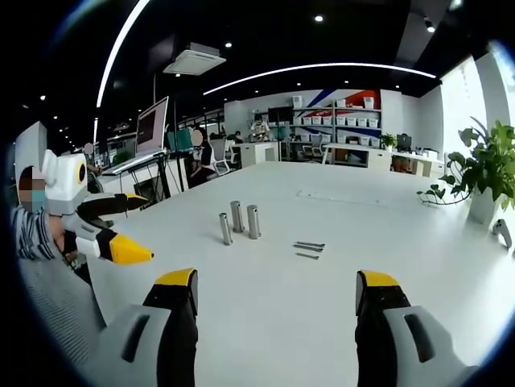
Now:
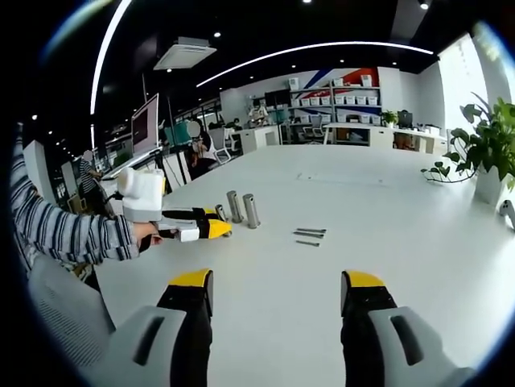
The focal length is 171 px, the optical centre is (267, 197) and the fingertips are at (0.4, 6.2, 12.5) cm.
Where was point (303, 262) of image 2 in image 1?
[303, 273]
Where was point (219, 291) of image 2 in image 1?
[217, 296]
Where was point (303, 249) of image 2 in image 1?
[303, 261]
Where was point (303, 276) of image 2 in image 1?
[303, 286]
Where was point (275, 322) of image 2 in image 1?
[276, 328]
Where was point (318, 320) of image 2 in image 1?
[317, 327]
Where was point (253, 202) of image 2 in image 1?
[256, 214]
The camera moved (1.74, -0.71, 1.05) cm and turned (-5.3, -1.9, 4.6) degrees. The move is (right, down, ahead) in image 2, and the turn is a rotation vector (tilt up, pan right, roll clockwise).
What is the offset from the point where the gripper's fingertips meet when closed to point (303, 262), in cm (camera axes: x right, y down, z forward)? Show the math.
Match in image 1: (303, 273)
Lens distortion: too large to triangulate
Depth by eye ~ 23.1 cm
Right of the camera ~ 5.2 cm
Down from the camera ~ 9.4 cm
From the fingertips = (right, down, depth) - fingertips = (5.2, 9.4, 23.1) - (0.4, 6.2, 12.5) = (4.8, 3.2, 10.6) cm
Would closing now pinch that exact spot? no
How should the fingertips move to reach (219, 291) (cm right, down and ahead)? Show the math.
Match in image 1: (217, 296)
Lens distortion: too large to triangulate
Depth by eye ~ 20.0 cm
Right of the camera ~ -6.6 cm
Down from the camera ~ 12.7 cm
From the fingertips = (right, down, depth) - fingertips = (-6.6, 12.7, 20.0) - (0.4, 6.2, 12.5) = (-7.0, 6.5, 7.5) cm
Would closing now pinch that exact spot? no
